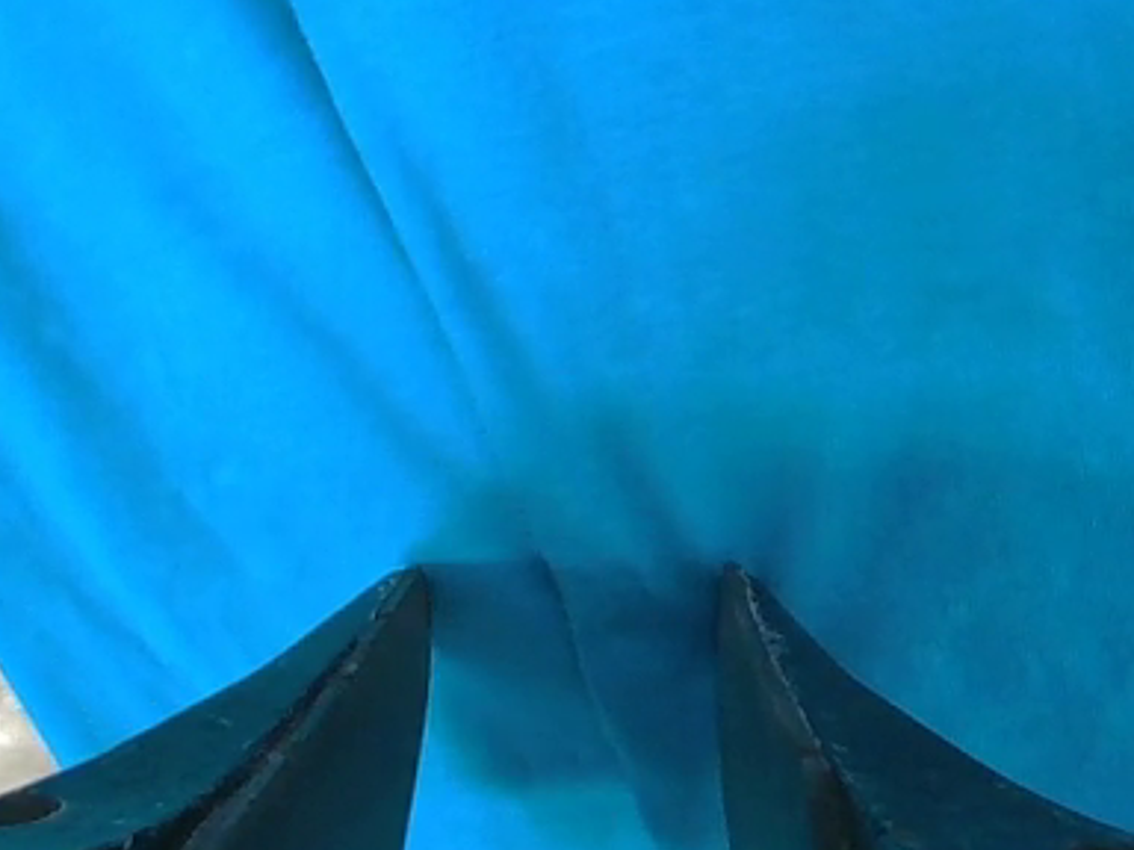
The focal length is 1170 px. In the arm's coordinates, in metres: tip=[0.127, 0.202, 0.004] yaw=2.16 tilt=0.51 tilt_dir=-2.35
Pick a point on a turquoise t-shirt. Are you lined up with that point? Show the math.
Turquoise t-shirt: at (913, 190)
Where the gripper would land: (566, 600)
Error right in the picture ≈ 0.039 m
Error up in the picture ≈ 0.052 m
Picture right, in the arm's axes = (cos(yaw), sin(yaw)) = (cos(2.16), sin(2.16)) = (-0.556, 0.831)
Picture up, in the arm's axes = (-sin(yaw), cos(yaw)) = (-0.831, -0.556)
Move = error right × picture right + error up × picture up = 0.039 × (-0.556, 0.831) + 0.052 × (-0.831, -0.556) = (-0.065, 0.003) m
New position = tip + move = (0.127, 0.202) + (-0.065, 0.003) = (0.062, 0.205) m
Length of the move = √((-0.065)² + 0.003²) = 0.065 m
Lined up (within 0.02 m)? 0.065 ≥ 0.02, so no
